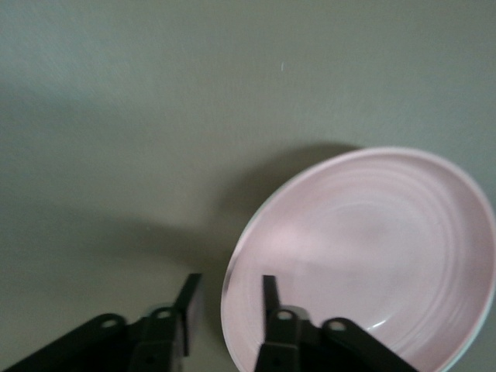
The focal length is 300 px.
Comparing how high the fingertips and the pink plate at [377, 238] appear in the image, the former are lower.
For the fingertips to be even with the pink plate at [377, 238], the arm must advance 4 cm.
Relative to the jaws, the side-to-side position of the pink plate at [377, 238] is 10 cm right.
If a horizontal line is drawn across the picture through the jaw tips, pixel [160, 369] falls below it.
